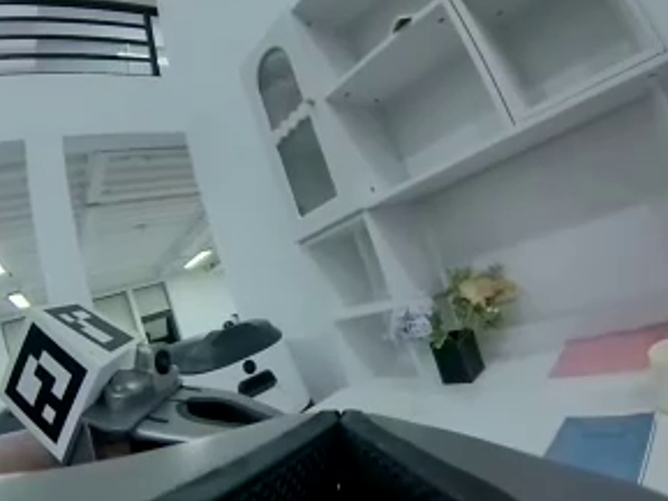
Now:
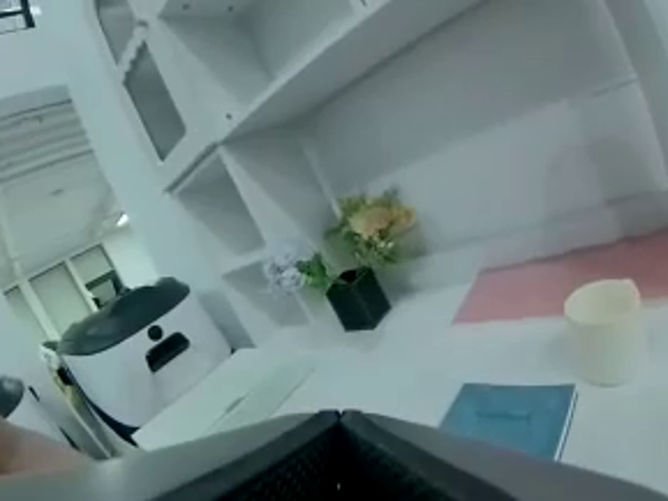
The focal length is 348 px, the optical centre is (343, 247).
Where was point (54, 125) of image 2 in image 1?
[160, 166]
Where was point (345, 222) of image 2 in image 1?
[454, 289]
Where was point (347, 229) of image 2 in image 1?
[456, 295]
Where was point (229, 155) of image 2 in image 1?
[371, 221]
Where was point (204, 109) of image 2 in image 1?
[353, 180]
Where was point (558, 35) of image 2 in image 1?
[642, 153]
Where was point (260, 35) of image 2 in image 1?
[393, 124]
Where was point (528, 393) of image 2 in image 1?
[619, 420]
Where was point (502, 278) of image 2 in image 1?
[587, 346]
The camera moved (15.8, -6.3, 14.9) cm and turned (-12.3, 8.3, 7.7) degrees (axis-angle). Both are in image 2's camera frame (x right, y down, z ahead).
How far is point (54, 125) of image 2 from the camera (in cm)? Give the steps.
Match in image 1: (160, 166)
Lens distortion: too large to triangulate
Depth by eye ≈ 218.7 cm
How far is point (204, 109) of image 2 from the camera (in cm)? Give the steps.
Match in image 1: (353, 180)
Lens distortion: too large to triangulate
Depth by eye ≈ 66.5 cm
